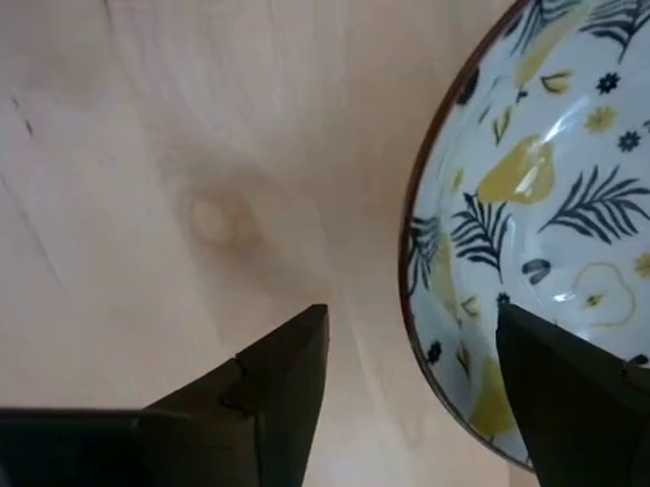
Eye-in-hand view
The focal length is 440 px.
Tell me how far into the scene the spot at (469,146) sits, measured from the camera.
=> 10.3 centimeters.
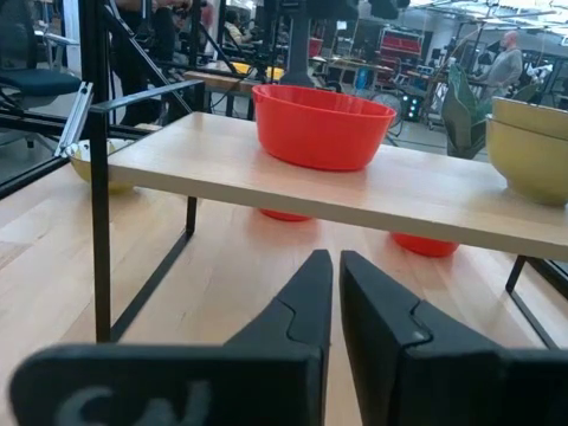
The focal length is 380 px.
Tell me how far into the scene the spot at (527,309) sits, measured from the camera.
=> 43.4 centimeters.
